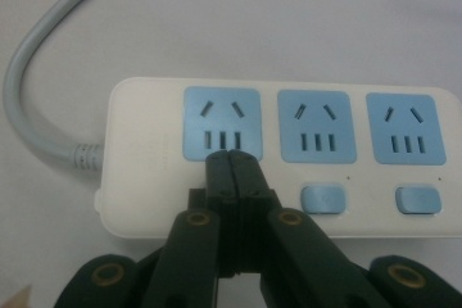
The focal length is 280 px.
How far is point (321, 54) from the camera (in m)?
0.166
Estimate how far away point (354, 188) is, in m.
0.117
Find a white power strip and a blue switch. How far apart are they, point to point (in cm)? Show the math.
White power strip: pixel (361, 148), depth: about 12.1 cm
Blue switch: pixel (419, 198), depth: about 11.6 cm
Difference in the image plane: about 3.0 cm
Depth difference = 12.1 - 11.6 = 0.5 cm
Straight-line distance = sqrt(difference in the image plane^2 + depth difference^2) = sqrt(3.0^2 + 0.5^2) = 3.0 cm
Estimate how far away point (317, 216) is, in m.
0.113
